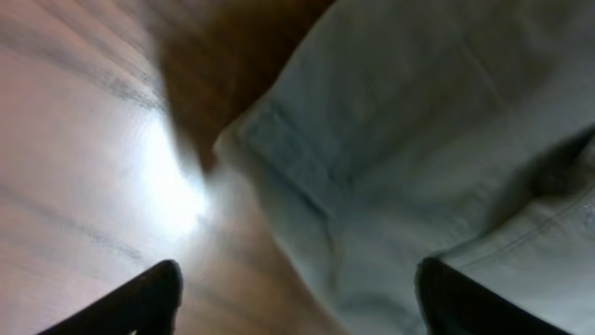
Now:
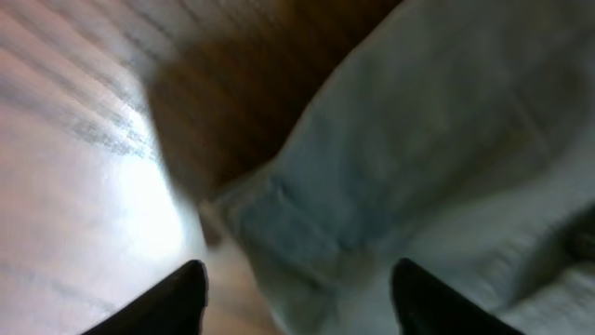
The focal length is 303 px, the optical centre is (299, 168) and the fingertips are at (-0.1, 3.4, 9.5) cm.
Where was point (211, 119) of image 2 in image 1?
[221, 76]
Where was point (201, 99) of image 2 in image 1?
[212, 59]
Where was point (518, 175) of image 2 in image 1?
[479, 119]
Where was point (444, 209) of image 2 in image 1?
[418, 151]
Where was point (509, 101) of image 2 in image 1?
[461, 50]
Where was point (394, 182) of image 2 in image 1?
[371, 122]
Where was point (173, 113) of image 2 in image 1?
[191, 73]
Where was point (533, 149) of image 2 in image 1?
[487, 96]
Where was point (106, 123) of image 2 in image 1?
[136, 81]
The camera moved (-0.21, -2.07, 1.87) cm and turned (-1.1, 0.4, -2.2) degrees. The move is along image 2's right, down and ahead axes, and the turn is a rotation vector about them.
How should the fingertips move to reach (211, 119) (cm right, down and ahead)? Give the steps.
Match in image 1: (221, 76)
Lens distortion: small
Without the rotation = (221, 76) rotated by (1.1, -0.4, 2.2) degrees = (222, 66)
Shift in y = 66 - 119 = -53 px
Pixels from centre = 66 - 168 = -102 px
Depth = (focal length × move down - pixels from centre × move ahead) / shift = (303 × (-2.07) - (-102) × 1.87) / (-53) = (-627.21 - (-190.74)) / (-53) = -436.47 / (-53) = 8.2 cm
Right of the camera = (x - centre x) × depth / focal length = (211 - 299) × 8.2 / 303 = -2.4 cm
Down from the camera = (y - centre y) × depth / focal length = (119 - 168) × 8.2 / 303 = -1.3 cm
From the fingertips = (right, down, depth) - fingertips = (-2.4, -1.3, 8.2) - (-0.1, 3.4, 9.5) = (-2.3, -4.7, -1.3) cm
Between the fingers? no
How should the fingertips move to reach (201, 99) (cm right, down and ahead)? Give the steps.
Match in image 1: (212, 59)
Lens distortion: small
Without the rotation = (212, 59) rotated by (1.1, -0.4, 2.2) degrees = (213, 49)
Shift in y = 49 - 99 = -50 px
Pixels from centre = 49 - 168 = -119 px
Depth = (focal length × move down - pixels from centre × move ahead) / shift = (303 × (-2.07) - (-119) × 1.87) / (-50) = (-627.21 - (-222.53)) / (-50) = -404.68 / (-50) = 8.1 cm
Right of the camera = (x - centre x) × depth / focal length = (201 - 299) × 8.1 / 303 = -2.6 cm
Down from the camera = (y - centre y) × depth / focal length = (99 - 168) × 8.1 / 303 = -1.8 cm
From the fingertips = (right, down, depth) - fingertips = (-2.6, -1.8, 8.1) - (-0.1, 3.4, 9.5) = (-2.5, -5.2, -1.4) cm
Between the fingers? no
